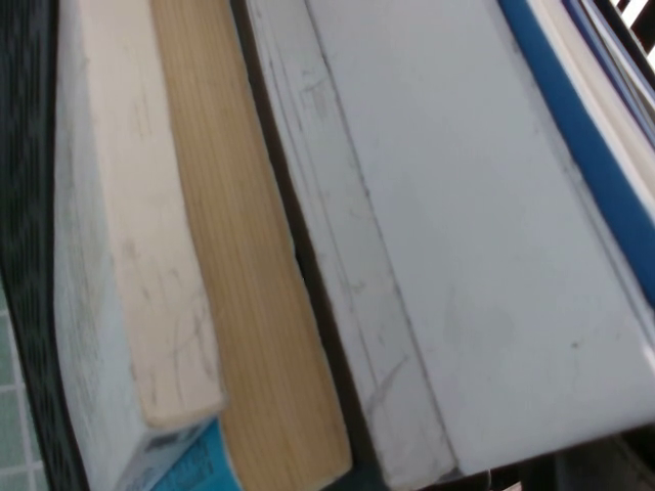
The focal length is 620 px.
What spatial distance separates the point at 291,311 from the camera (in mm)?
122

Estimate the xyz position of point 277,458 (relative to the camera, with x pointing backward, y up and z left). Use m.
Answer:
(-0.110, -0.037, 0.009)

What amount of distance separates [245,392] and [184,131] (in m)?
0.054

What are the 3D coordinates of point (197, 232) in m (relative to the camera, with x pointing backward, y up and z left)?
(-0.118, 0.004, 0.025)

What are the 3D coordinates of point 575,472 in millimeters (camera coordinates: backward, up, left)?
(-78, -27, -30)

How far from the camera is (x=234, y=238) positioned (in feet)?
0.402

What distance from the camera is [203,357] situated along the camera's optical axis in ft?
0.337

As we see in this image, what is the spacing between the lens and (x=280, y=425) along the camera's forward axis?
0.368 ft

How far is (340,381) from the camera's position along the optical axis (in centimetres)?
11.8

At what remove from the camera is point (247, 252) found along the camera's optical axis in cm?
12.3

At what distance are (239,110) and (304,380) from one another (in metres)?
0.061

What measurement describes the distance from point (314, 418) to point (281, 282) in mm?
27

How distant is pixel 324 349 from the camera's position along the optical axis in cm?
12.2

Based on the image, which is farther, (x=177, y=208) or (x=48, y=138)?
(x=48, y=138)

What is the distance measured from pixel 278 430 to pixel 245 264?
0.105 ft

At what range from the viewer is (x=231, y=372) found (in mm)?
111

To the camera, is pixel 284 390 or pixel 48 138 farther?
pixel 48 138

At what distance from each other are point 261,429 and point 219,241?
36mm

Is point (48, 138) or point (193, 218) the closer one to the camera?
point (193, 218)

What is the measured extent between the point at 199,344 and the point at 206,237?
2.4 centimetres

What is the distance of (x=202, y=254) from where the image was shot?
0.117 m
